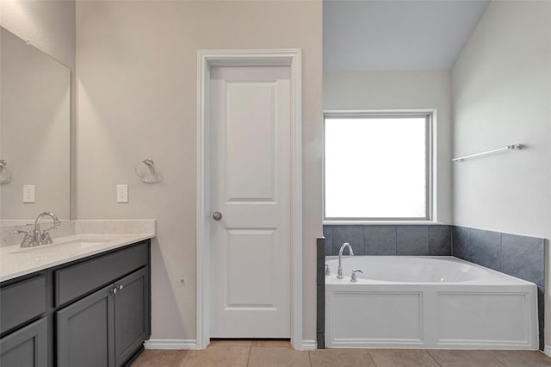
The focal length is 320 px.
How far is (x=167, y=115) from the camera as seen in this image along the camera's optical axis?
226cm

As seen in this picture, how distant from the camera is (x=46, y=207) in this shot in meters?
2.00

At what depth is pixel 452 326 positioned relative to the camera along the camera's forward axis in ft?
7.20

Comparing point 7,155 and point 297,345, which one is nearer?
point 7,155

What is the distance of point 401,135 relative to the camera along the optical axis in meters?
3.38

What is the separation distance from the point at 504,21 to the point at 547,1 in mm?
414

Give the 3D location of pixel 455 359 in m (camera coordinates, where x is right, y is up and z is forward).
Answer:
(1.17, -1.14, 2.07)

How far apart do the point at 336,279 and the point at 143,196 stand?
151cm

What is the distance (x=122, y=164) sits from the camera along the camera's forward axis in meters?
2.27

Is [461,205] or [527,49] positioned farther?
[461,205]

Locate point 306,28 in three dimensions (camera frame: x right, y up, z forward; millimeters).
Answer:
(213, 1077, 2230)

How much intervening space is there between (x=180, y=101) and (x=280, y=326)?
1.77m

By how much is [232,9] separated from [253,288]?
2.00 m

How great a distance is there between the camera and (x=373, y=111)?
3295 mm

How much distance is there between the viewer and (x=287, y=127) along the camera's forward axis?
2.33m

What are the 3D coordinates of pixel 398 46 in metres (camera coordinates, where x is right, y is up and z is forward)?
(1.14, 1.28, 2.98)

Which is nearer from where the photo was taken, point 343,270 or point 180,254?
point 180,254

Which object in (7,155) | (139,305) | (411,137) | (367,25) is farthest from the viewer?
(411,137)

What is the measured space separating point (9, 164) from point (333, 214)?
8.78ft

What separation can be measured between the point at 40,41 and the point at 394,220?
129 inches

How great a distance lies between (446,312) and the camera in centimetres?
220

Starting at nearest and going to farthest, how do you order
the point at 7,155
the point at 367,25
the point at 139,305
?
the point at 7,155, the point at 139,305, the point at 367,25

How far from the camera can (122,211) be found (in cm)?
226
